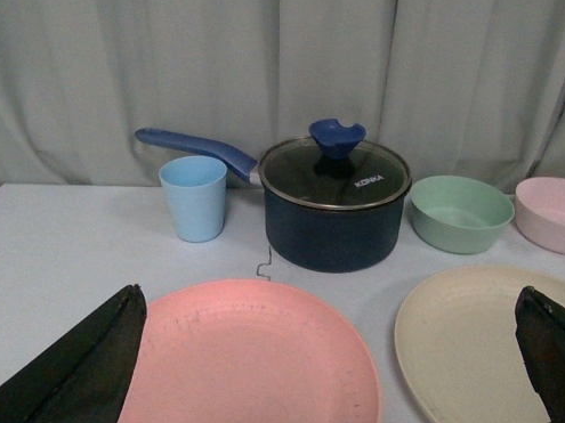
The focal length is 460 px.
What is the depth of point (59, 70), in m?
0.53
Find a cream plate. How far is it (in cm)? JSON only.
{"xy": [460, 360], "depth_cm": 39.3}
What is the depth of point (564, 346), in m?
0.08
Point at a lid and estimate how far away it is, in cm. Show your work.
Pixel: (372, 176)
Edge pixels: (259, 169), (410, 179)
Size in the image = √((410 − 259)² + (179 − 169)²) = 151 px
Physical size ≈ 16.7 cm
Distance = focal length × physical size ÷ size in the image = 460 × 16.7 ÷ 151 = 50.9 cm
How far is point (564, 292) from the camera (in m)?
0.45
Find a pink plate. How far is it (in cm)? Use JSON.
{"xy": [252, 372], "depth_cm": 38.3}
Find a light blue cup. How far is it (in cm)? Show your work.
Pixel: (204, 212)
Edge pixels: (192, 156), (192, 241)
Size in the image = 241 − 156 = 85 px
Physical size ≈ 10.1 cm
Distance = focal length × physical size ÷ size in the image = 460 × 10.1 ÷ 85 = 54.7 cm
